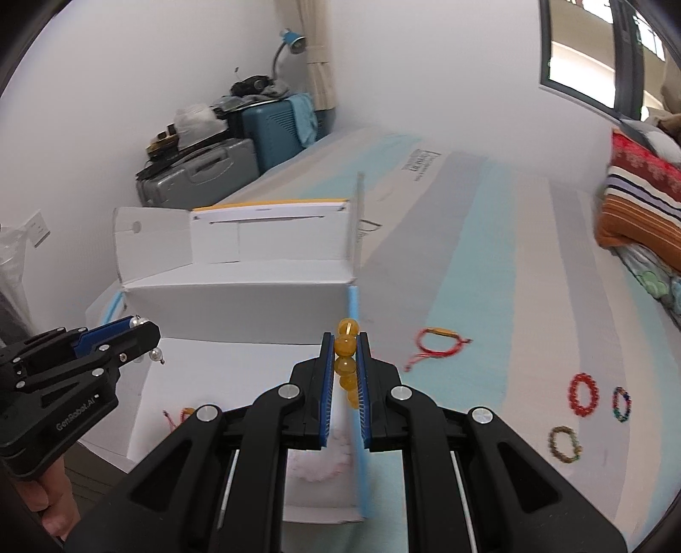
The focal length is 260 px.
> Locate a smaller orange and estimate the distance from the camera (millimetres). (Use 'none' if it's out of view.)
none
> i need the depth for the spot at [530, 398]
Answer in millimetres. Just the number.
272
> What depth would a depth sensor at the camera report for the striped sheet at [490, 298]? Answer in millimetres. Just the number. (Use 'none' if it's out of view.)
422
